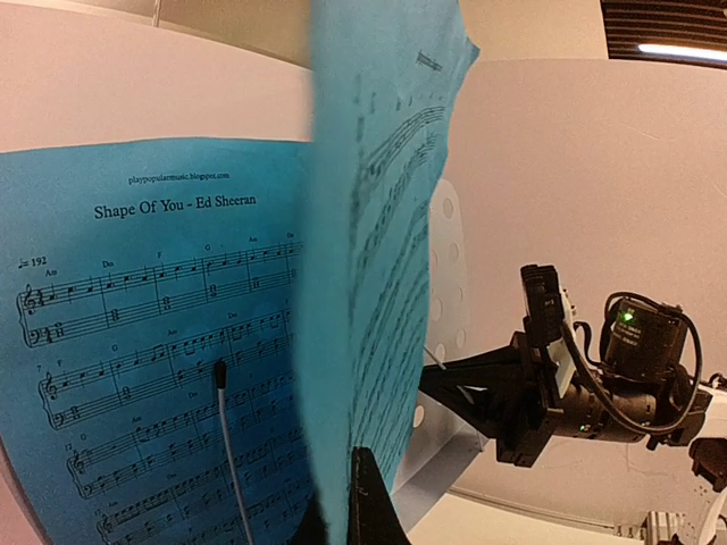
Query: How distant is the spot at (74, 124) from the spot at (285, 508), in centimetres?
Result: 41.5 centimetres
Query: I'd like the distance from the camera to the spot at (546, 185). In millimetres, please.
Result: 640 millimetres
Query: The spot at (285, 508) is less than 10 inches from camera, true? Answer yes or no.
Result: yes
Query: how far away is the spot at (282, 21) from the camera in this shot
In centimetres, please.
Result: 61.0 centimetres
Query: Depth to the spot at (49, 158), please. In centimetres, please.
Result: 11.5 centimetres
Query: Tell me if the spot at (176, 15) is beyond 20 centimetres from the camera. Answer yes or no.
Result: yes
